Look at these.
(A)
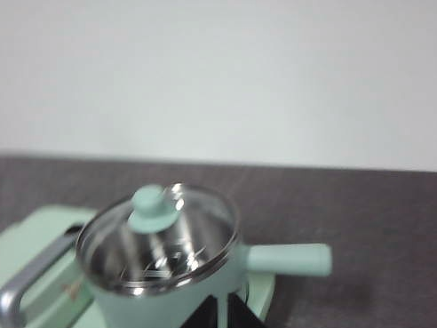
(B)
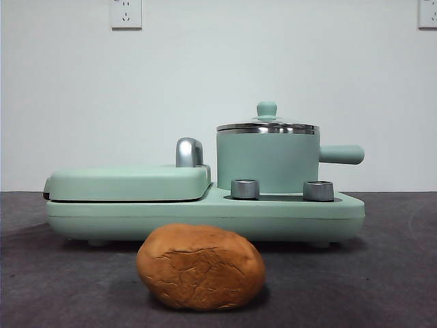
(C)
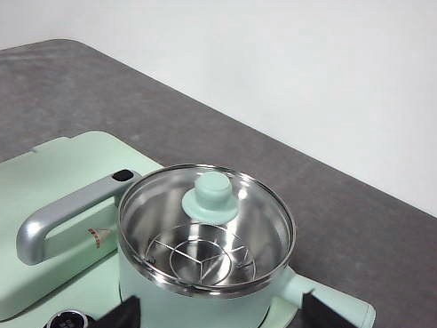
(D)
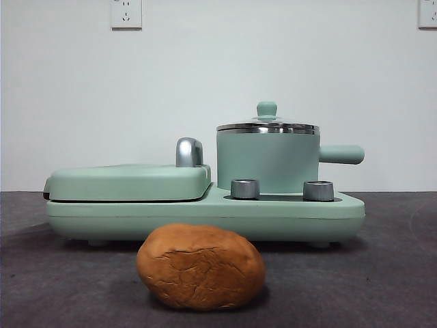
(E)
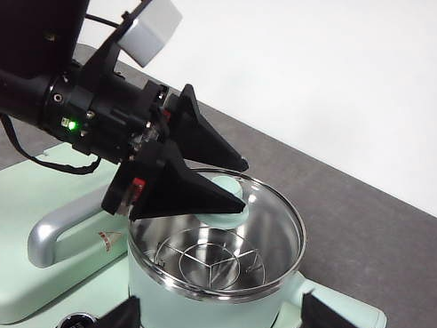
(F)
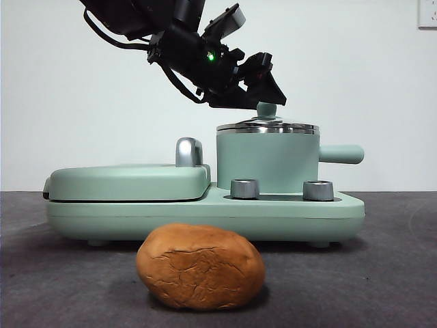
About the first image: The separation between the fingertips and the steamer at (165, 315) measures 0.230 m.
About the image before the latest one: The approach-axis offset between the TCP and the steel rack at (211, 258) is 0.261 m.
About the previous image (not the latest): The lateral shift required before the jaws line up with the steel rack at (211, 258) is 0.009 m to the left.
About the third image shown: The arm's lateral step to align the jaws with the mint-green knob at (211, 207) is 0.007 m to the left.
